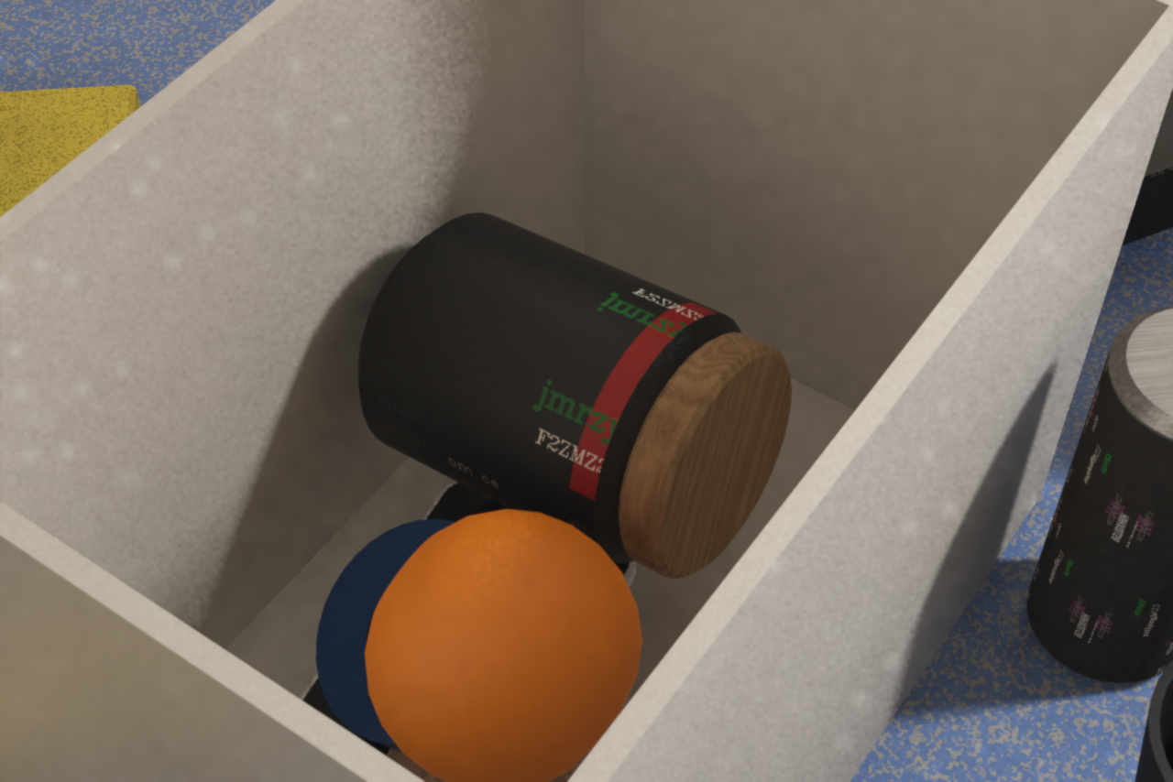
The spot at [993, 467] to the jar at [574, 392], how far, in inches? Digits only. 5.0
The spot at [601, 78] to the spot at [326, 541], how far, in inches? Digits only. 7.4
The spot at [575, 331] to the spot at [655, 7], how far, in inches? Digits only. 5.1
